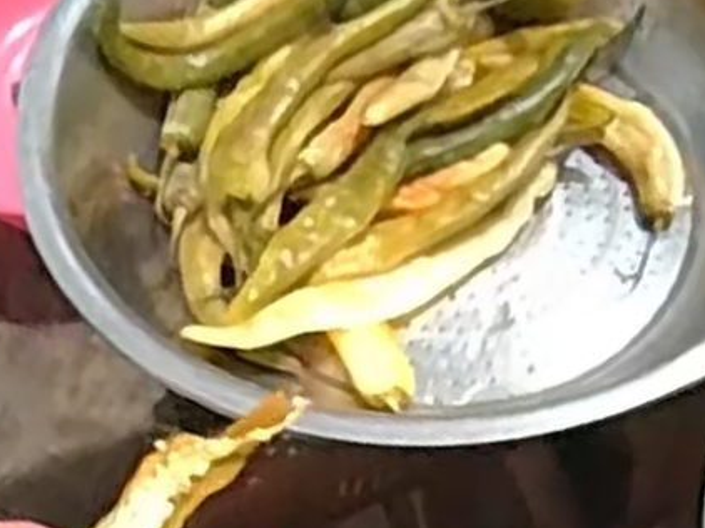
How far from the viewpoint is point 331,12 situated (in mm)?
640

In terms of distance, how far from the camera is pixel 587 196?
600mm

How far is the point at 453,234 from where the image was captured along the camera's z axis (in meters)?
0.577

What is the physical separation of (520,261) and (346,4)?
6.37 inches

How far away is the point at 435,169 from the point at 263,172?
3.01 inches

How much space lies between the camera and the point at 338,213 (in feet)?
1.876

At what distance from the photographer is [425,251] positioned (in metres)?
0.574

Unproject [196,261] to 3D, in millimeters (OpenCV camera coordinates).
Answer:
(-68, -1, 574)

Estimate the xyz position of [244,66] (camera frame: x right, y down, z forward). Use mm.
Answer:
(-51, -93, 625)

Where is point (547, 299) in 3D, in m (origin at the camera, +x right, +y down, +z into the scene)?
(0.085, 0.016, 0.572)

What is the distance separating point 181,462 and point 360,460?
127 mm

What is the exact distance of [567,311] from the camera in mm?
568

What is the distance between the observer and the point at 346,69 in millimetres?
613

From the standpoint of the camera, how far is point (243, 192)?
0.570 metres

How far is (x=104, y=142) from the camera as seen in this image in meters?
0.591

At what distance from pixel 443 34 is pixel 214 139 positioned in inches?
4.65

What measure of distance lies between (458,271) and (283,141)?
9.9 centimetres
